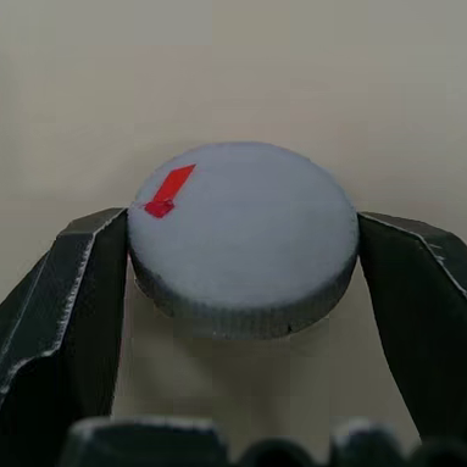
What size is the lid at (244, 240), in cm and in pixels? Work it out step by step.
True size ≈ 4.3 cm
Edges: (129, 240), (357, 240)
Size in pixels = 357 - 129 = 228 px
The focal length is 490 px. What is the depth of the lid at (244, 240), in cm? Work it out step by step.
Depth = focal length × true size / size in pixels = 490 × 4.3 / 228 = 9.2 cm
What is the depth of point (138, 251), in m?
0.091
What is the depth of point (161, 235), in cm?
9.1
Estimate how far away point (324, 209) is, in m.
0.094
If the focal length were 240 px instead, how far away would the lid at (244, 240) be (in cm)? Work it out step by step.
Depth = focal length × true size / size in pixels = 240 × 4.3 / 228 = 4.5 cm
